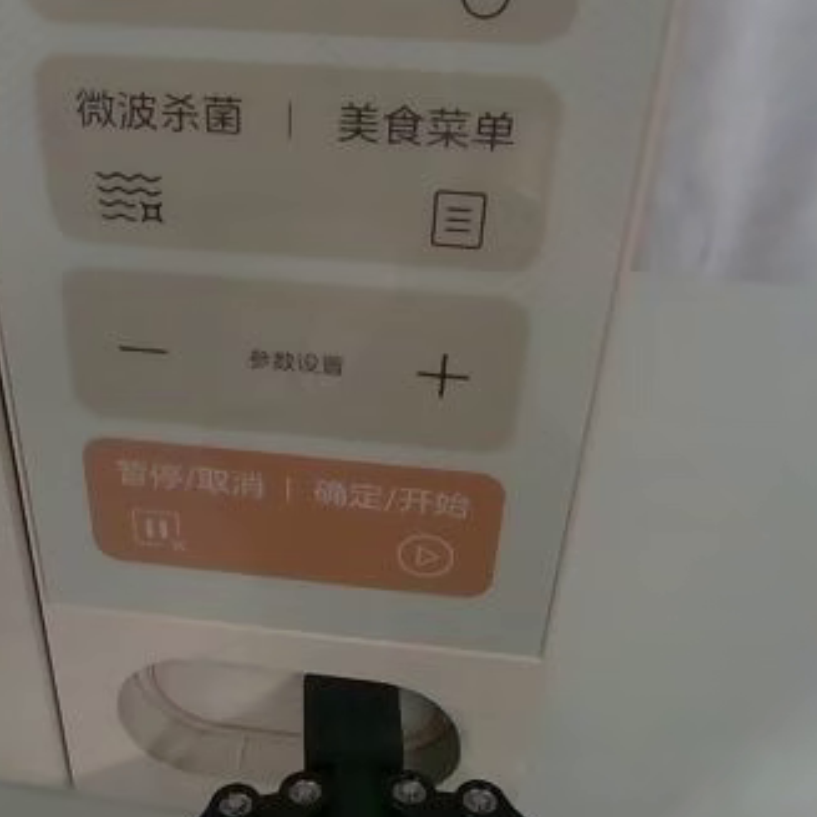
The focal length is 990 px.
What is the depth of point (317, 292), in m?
0.120
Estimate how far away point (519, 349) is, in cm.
12.0
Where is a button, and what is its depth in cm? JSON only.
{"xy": [369, 364], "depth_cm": 12.4}
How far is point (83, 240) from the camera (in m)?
0.121
